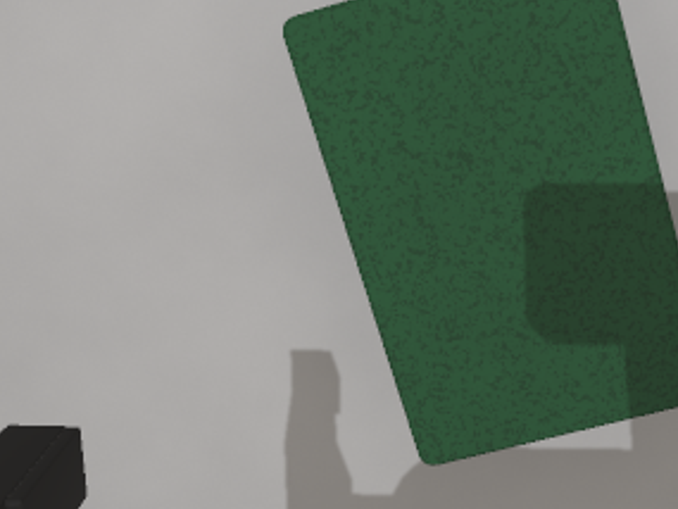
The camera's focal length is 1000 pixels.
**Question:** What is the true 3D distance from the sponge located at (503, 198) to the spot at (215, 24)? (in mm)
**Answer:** 88 millimetres

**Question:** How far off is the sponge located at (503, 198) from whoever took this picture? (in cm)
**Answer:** 22.2 centimetres

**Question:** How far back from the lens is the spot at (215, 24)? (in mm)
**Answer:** 256 millimetres

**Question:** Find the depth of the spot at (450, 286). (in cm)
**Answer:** 23.0 centimetres

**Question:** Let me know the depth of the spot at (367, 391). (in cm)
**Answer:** 27.8 centimetres

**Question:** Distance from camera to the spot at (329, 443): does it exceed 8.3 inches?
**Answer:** yes

